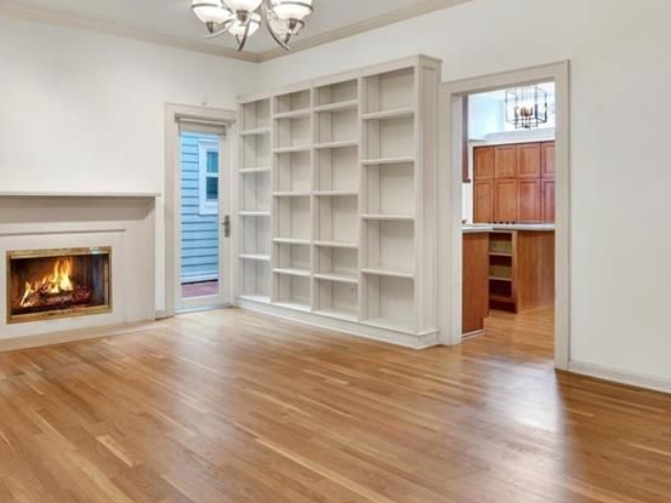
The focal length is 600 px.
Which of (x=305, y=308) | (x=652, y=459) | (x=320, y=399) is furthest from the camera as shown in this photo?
(x=305, y=308)

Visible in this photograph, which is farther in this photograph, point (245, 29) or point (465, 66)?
point (465, 66)

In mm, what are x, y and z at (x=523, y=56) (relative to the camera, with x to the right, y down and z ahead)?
(1482, -1557, 4757)

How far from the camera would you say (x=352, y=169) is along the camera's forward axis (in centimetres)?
618

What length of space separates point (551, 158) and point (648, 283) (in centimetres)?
549

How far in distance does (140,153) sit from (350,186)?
224 cm

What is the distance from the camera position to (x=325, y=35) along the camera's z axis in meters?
6.25

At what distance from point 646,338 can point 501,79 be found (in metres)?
2.20

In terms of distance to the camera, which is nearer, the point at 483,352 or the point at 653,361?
the point at 653,361

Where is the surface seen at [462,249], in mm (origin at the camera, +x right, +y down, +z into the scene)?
(1173, -42, 5726)

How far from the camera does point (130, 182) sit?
20.3 feet

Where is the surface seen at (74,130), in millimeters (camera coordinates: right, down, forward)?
(-2573, -1200, 5732)

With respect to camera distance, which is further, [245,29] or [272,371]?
[272,371]

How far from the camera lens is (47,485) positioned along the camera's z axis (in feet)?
8.79

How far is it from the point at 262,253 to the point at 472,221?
15.0ft

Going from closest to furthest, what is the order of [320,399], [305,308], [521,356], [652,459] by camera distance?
1. [652,459]
2. [320,399]
3. [521,356]
4. [305,308]

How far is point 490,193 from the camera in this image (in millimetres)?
10173

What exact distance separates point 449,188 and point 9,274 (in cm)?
404

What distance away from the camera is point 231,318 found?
6.53m

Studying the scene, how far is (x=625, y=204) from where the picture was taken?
4.32 m

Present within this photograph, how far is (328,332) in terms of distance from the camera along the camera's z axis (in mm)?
5910

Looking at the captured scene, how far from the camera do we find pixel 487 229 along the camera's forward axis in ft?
20.9

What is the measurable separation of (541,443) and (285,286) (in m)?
3.96
